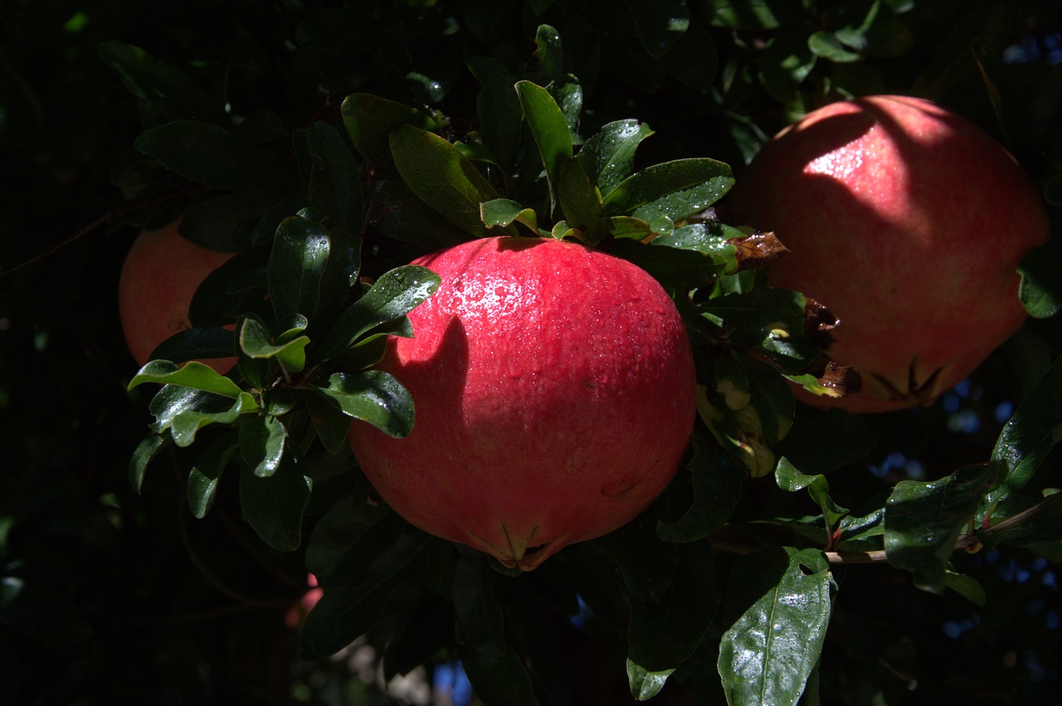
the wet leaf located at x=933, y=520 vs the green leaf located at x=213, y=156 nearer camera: the wet leaf
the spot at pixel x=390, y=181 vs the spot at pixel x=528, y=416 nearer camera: the spot at pixel x=528, y=416
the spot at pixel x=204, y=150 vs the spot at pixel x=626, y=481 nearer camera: the spot at pixel x=626, y=481
